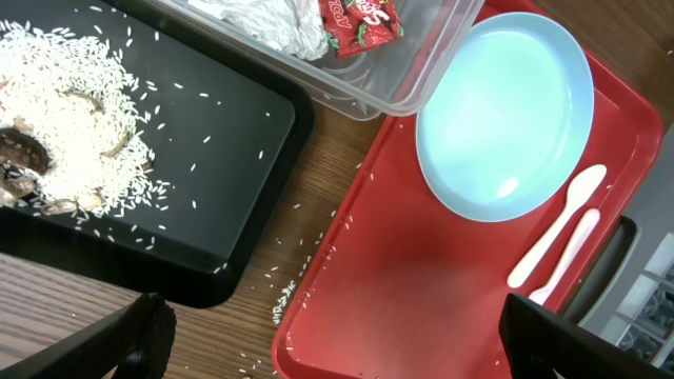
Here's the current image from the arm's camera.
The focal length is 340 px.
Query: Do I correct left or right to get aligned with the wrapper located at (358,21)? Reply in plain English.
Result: For alignment with the wrapper located at (358,21), the direction of travel is right.
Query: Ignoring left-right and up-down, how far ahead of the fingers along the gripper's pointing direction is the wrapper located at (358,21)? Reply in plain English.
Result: In the gripper's forward direction, the gap from the tips to the wrapper located at (358,21) measures 7.1 inches.
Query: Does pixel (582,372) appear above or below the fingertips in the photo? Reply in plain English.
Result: Pixel (582,372) appears below the fingertips in the photo.
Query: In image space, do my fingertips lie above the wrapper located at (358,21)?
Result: No.
